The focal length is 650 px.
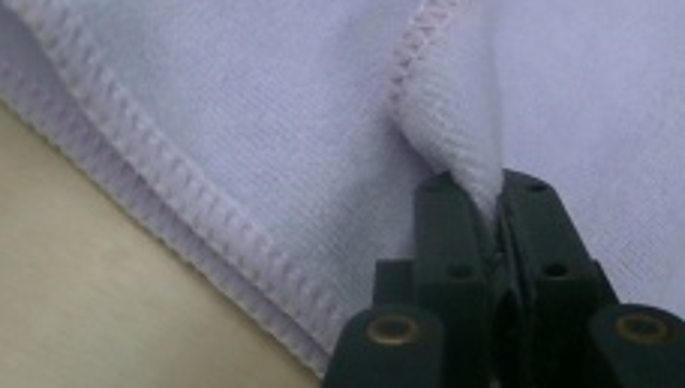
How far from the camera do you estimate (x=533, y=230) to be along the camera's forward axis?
8.7cm

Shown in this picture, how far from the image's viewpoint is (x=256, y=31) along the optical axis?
11.9 cm

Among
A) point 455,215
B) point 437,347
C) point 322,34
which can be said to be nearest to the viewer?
point 437,347

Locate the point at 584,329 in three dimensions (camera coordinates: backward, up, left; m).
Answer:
(-0.070, -0.015, -0.027)

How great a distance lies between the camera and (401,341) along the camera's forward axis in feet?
0.225

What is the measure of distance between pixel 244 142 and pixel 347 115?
0.020m

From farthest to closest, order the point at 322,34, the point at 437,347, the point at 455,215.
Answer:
1. the point at 322,34
2. the point at 455,215
3. the point at 437,347

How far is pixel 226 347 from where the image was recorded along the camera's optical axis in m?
0.107

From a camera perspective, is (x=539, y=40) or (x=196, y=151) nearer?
(x=196, y=151)

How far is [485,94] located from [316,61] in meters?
0.032

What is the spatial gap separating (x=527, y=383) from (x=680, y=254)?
92 millimetres

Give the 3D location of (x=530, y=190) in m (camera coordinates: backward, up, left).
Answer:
(-0.100, 0.000, -0.030)

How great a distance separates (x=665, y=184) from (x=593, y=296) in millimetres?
89

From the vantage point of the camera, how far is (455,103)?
0.111 metres

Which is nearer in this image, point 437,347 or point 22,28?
point 437,347

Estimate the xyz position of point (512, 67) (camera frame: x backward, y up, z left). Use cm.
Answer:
(-14.7, 2.9, -3.9)

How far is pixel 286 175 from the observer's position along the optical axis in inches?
4.30

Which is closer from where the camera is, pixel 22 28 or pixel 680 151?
pixel 22 28

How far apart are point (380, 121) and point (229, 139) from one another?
2.9 centimetres

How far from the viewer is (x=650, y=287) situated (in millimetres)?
142

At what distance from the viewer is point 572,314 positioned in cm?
7.5

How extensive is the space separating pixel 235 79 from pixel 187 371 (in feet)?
0.159

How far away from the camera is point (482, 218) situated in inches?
4.03
